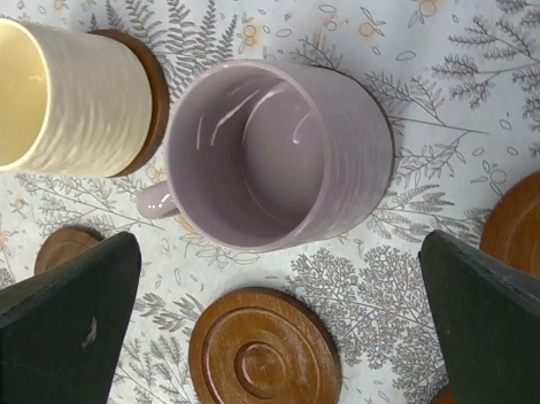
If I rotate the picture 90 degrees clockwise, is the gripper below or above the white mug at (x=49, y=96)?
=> Below.
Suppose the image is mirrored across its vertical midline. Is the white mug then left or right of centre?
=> Right.
